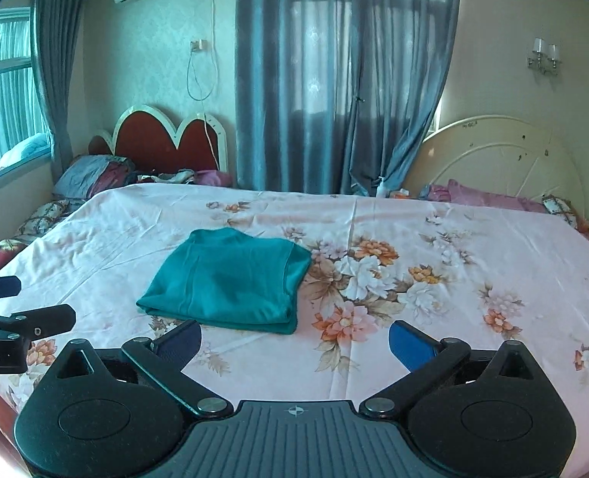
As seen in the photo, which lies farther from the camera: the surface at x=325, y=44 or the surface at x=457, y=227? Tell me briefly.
the surface at x=325, y=44
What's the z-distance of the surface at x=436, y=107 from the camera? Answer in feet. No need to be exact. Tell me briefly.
Maybe 5 ft.
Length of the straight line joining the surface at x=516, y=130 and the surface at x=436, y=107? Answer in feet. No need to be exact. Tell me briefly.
Close to 2 ft.
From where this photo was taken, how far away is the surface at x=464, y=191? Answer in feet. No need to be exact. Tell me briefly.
Around 6 ft.
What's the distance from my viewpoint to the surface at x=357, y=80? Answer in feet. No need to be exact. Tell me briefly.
Close to 5 ft.
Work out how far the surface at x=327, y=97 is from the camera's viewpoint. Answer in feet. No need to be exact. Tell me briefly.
About 5 ft from the camera.
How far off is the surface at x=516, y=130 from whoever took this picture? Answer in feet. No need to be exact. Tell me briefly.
Around 5 ft.
